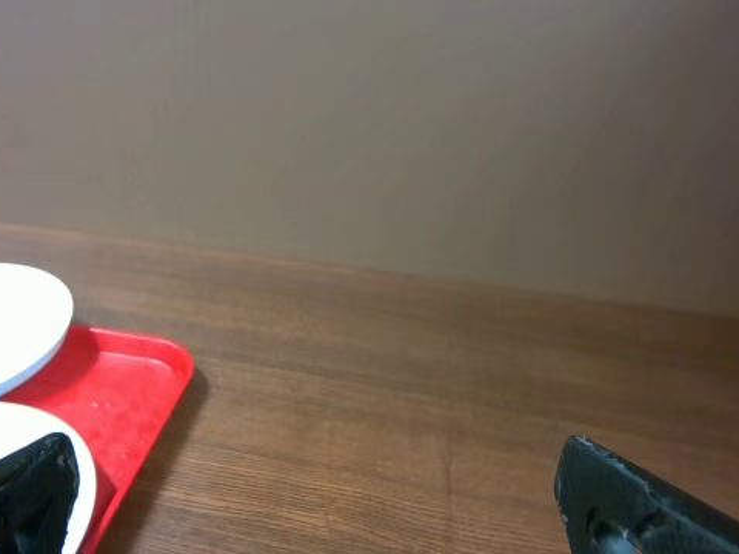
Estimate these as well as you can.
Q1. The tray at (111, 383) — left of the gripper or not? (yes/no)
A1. yes

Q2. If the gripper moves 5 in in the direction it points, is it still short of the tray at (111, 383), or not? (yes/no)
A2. yes

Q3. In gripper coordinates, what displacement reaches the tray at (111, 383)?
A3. left: 6.3 in / down: 6.5 in / forward: 9.5 in

